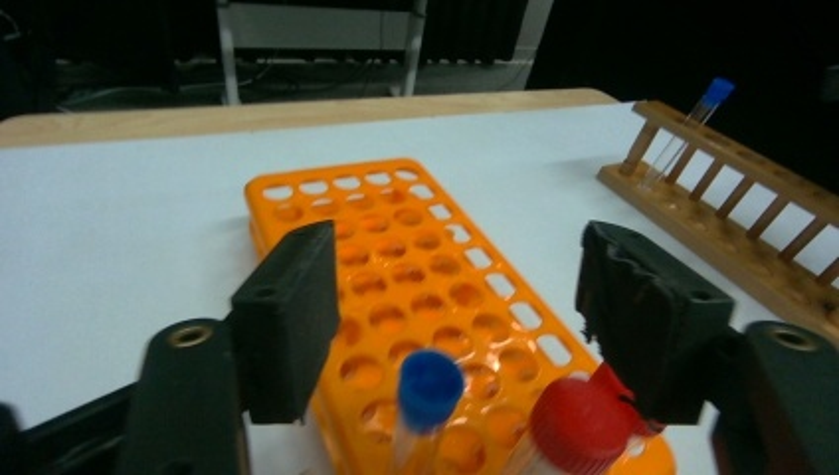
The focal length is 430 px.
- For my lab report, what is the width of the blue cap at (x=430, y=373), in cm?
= 1.5
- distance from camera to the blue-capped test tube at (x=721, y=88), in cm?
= 34.5
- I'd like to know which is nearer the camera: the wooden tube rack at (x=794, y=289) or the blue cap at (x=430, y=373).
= blue cap
